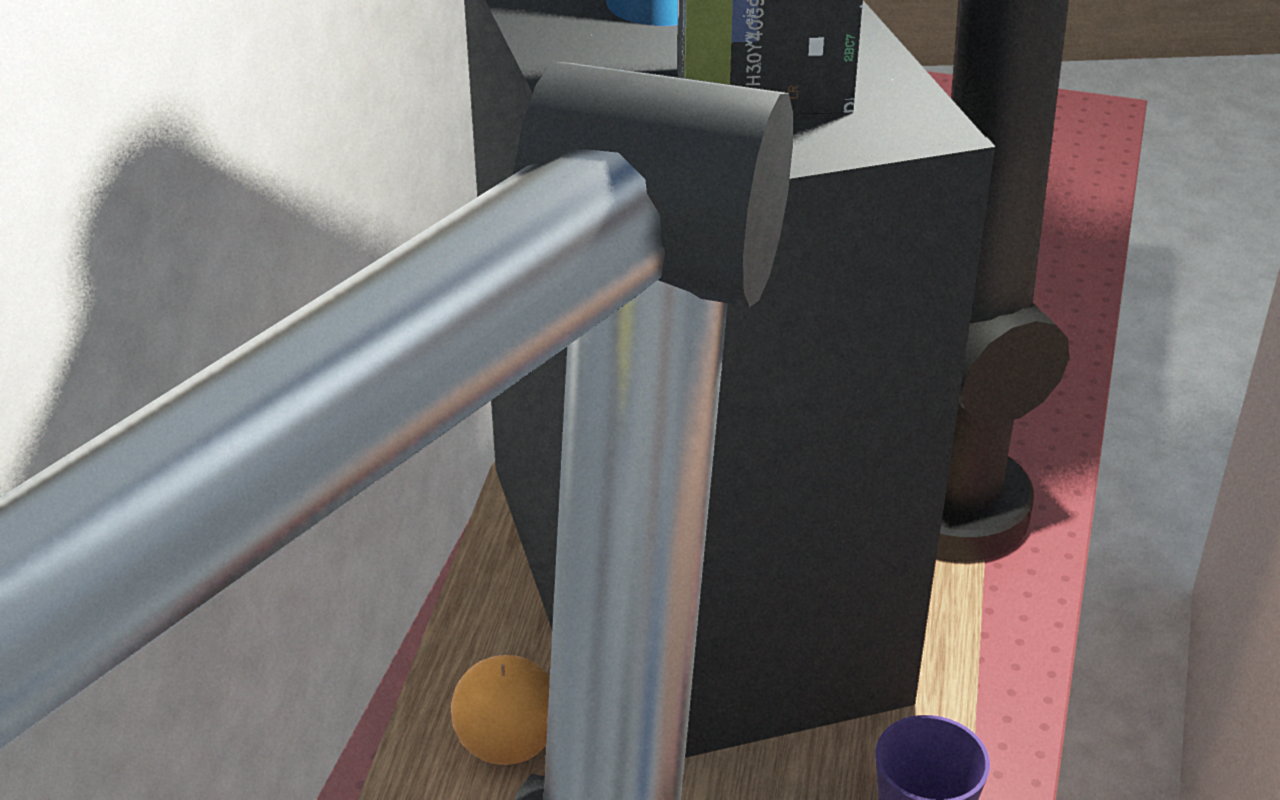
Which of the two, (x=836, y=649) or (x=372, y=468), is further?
(x=836, y=649)

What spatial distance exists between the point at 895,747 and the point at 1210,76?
2905 millimetres

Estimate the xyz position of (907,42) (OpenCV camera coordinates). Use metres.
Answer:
(0.573, -0.765, 3.765)

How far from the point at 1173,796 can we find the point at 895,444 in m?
1.284

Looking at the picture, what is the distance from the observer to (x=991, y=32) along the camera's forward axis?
1.194m

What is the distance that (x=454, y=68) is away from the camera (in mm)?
2164

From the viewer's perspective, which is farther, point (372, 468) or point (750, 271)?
point (750, 271)

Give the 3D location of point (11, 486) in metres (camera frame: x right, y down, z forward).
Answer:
(-0.493, 0.068, 1.379)

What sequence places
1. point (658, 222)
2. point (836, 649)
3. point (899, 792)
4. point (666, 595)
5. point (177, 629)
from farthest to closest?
point (177, 629)
point (836, 649)
point (899, 792)
point (666, 595)
point (658, 222)

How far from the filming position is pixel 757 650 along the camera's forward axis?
1.253 m

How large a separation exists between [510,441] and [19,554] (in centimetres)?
78.6

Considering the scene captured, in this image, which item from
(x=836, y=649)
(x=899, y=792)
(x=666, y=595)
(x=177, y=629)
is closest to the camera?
(x=666, y=595)

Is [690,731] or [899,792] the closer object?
[899,792]

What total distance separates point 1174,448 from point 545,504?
1727 mm

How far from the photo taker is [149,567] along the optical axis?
68.9 centimetres

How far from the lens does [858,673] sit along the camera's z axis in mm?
1301

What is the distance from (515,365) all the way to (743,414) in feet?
1.098

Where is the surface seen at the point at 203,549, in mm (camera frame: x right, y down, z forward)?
(-175, 60, 705)

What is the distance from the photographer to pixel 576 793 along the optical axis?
1010 millimetres

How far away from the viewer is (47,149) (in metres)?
1.346

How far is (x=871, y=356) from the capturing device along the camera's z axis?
111.4 centimetres

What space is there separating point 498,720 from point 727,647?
0.562 feet

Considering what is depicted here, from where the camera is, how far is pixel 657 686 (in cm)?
97.6
